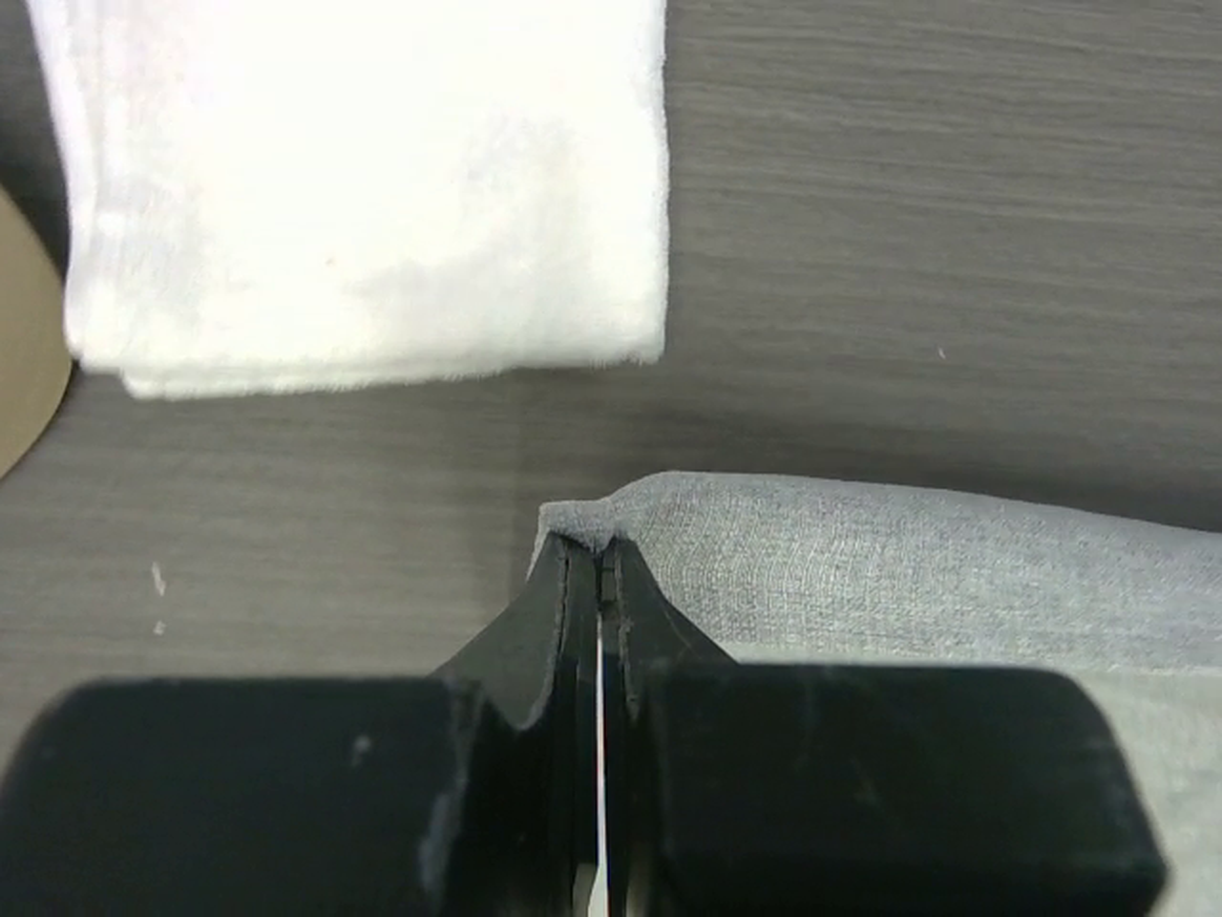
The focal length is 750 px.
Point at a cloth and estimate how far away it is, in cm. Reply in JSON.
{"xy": [791, 568], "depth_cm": 20.5}
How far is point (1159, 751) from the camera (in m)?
0.292
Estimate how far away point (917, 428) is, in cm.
28.0
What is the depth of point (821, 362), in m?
0.274
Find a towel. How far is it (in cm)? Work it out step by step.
Position in the image: (354, 191)
Edge pixels: (69, 198), (665, 198)
Apparent span = 665 - 69 = 596 px
Real span ≈ 17.9 cm
Depth = focal length * real span / apparent span = 750 * 17.9 / 596 = 22.5 cm
